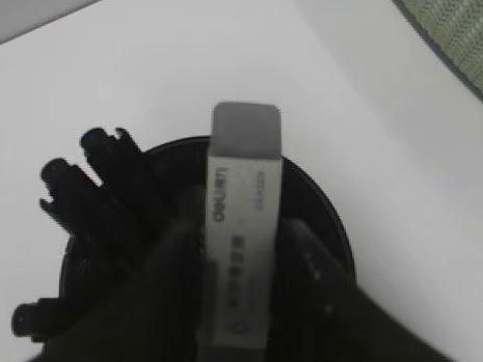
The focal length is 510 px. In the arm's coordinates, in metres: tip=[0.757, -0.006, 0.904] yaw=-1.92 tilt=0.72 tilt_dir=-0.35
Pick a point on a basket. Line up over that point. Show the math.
Basket: at (478, 4)
Where the gripper would land: (237, 271)
Gap right in the image ≈ 0.104 m
Gap up in the image ≈ 0.118 m
Image right, in the arm's axes = (cos(yaw), sin(yaw)) = (cos(-1.92), sin(-1.92)) = (-0.342, -0.940)
Image up, in the arm's axes = (-sin(yaw), cos(yaw)) = (0.940, -0.342)
Move = gap right · image right + gap up · image up = 0.104 · (-0.342, -0.940) + 0.118 · (0.940, -0.342) = (0.075, -0.138) m
Goal = tip + move = (0.757, -0.006) + (0.075, -0.138) = (0.832, -0.144) m
Length of the move = √(0.075² + (-0.138)²) = 0.157 m
Lined up before moving (within 0.02 m)? 0.157 ≥ 0.02, so no
